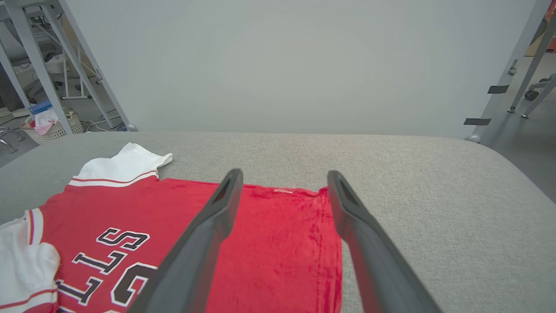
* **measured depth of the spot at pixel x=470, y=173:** 316 mm
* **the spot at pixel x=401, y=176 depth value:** 316 mm
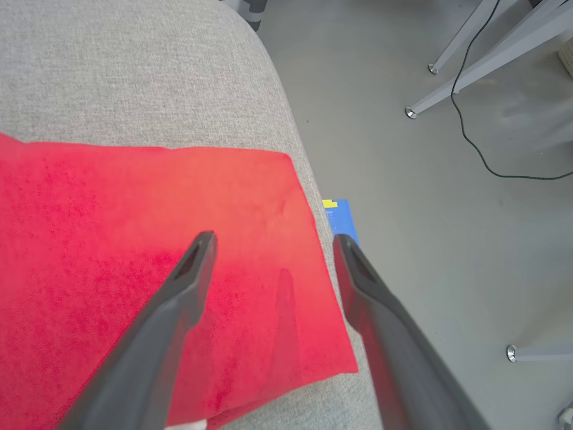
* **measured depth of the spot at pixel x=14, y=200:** 134 mm
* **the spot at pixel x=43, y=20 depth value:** 176 mm
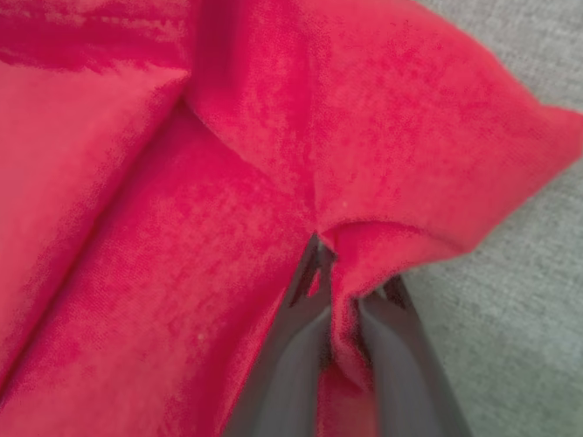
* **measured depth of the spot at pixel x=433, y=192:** 79 mm
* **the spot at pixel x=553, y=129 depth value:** 73 mm
